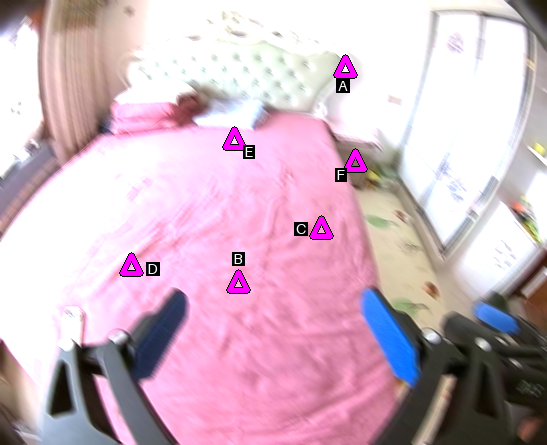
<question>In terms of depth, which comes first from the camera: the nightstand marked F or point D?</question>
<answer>Looks like point D.</answer>
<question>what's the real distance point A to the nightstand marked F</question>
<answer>It's about 84.9 centimetres.</answer>
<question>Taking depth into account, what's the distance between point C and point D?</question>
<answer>64.8 centimetres or so.</answer>
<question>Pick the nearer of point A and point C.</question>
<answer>Point C is in front.</answer>
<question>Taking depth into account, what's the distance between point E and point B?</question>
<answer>Best guess: 99.1 centimetres.</answer>
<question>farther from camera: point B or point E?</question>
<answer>Looks like point E.</answer>
